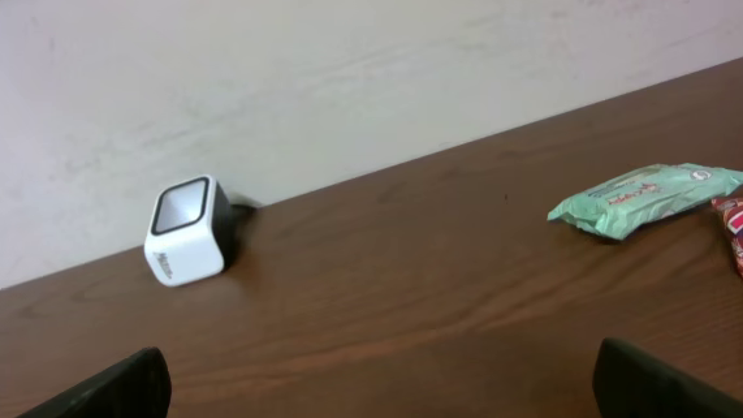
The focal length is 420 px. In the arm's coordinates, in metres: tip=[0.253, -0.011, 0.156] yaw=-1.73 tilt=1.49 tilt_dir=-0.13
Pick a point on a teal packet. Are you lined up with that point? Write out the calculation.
Teal packet: at (643, 198)
Going straight down, the gripper lands: below the picture
Gap right in the picture ≈ 0.181 m
Gap up in the picture ≈ 0.233 m
Picture right, in the arm's axes = (cos(yaw), sin(yaw)) = (cos(-1.73), sin(-1.73)) = (-0.159, -0.987)
Picture up, in the arm's axes = (-sin(yaw), cos(yaw)) = (0.987, -0.159)
Move = gap right × picture right + gap up × picture up = 0.181 × (-0.159, -0.987) + 0.233 × (0.987, -0.159) = (0.201, -0.216) m
New position = tip + move = (0.253, -0.011) + (0.201, -0.216) = (0.454, -0.227) m
Length of the move = √(0.201² + (-0.216)²) = 0.295 m
Lined up (within 0.02 m)? 0.295 ≥ 0.02, so no
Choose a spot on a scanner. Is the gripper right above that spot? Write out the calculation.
Scanner: at (189, 231)
Going straight down, the gripper lands: below the picture
Gap right in the picture ≈ -0.243 m
Gap up in the picture ≈ 0.338 m
Picture right, in the arm's axes = (cos(yaw), sin(yaw)) = (cos(-1.73), sin(-1.73)) = (-0.159, -0.987)
Picture up, in the arm's axes = (-sin(yaw), cos(yaw)) = (0.987, -0.159)
Move = gap right × picture right + gap up × picture up = -0.243 × (-0.159, -0.987) + 0.338 × (0.987, -0.159) = (0.372, 0.186) m
New position = tip + move = (0.253, -0.011) + (0.372, 0.186) = (0.625, 0.175) m
Length of the move = √(0.372² + 0.186²) = 0.416 m
Lined up (within 0.02 m)? 0.416 ≥ 0.02, so no
